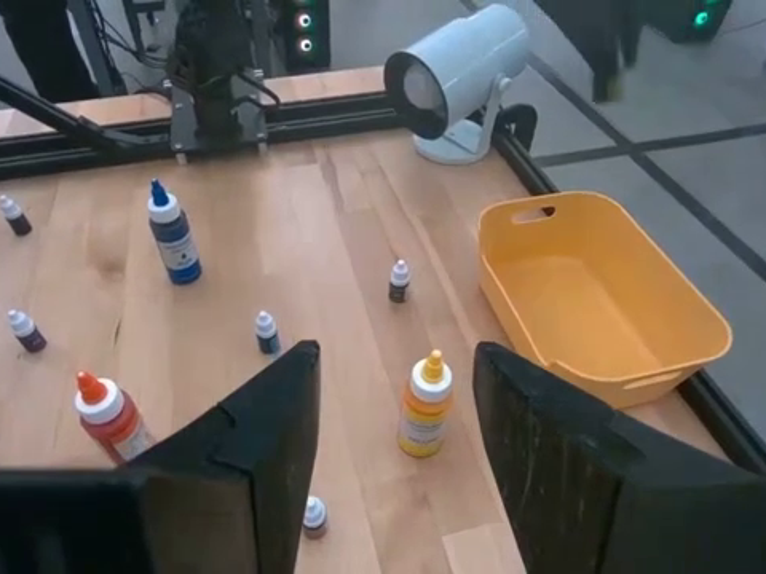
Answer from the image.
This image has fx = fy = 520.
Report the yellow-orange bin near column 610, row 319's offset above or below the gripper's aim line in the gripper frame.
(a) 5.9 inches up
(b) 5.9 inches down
b
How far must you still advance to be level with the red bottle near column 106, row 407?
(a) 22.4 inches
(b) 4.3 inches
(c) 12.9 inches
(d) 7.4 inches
d
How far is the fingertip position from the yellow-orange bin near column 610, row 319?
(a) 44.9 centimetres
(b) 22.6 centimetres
a
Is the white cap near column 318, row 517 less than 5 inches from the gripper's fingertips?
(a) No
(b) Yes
a
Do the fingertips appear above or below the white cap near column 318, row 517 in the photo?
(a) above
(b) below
a
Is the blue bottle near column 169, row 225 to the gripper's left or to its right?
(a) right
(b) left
b
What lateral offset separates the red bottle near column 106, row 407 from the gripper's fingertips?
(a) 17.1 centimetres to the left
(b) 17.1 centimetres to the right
a
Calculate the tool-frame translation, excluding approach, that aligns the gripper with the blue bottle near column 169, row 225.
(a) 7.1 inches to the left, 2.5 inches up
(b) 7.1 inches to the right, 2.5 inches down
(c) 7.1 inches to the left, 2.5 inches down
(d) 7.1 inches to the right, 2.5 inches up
c
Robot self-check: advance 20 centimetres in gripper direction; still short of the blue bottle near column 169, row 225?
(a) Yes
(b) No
a
